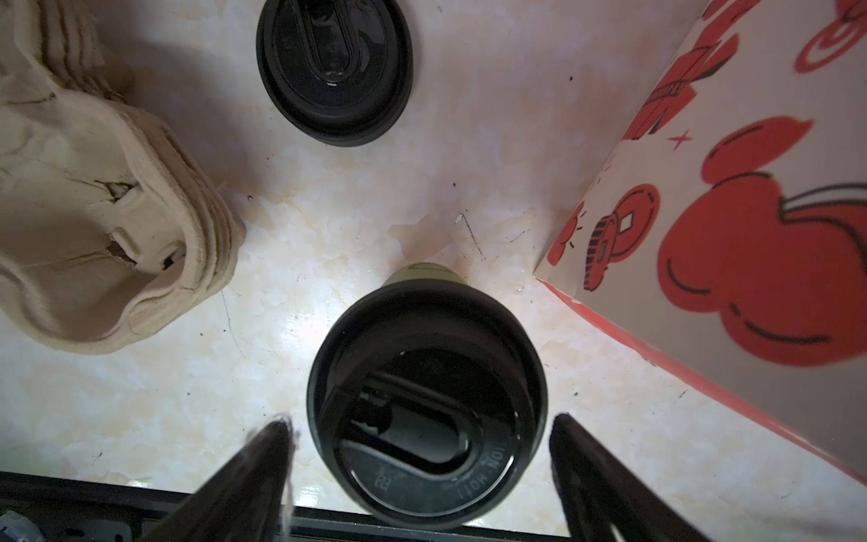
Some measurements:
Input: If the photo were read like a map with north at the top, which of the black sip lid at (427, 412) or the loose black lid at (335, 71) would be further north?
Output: the loose black lid
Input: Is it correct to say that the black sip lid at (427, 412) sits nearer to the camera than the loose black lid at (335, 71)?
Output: yes
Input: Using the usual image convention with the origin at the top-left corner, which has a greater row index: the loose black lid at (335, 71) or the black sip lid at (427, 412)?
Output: the black sip lid
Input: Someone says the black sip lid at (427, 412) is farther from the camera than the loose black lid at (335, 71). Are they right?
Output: no
